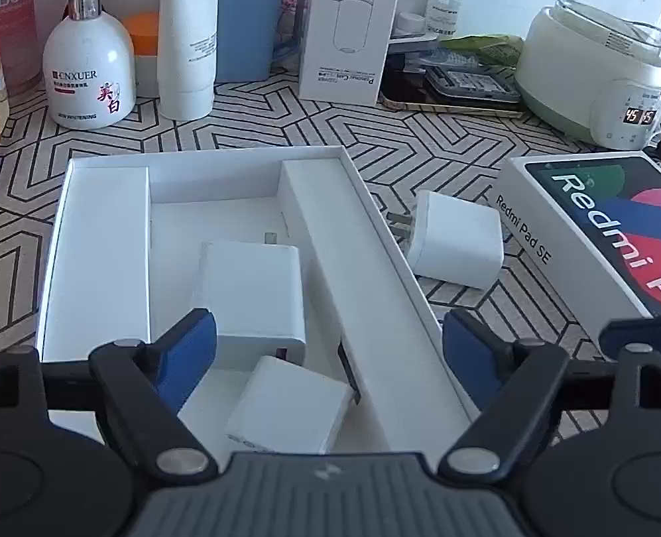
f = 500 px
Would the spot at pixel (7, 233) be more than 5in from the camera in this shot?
Yes.
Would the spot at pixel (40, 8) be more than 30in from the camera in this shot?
No.
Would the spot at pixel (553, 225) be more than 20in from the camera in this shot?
No.
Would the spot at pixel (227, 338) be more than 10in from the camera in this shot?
No.
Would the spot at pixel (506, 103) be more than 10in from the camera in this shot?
Yes.
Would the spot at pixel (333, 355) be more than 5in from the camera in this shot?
Yes.
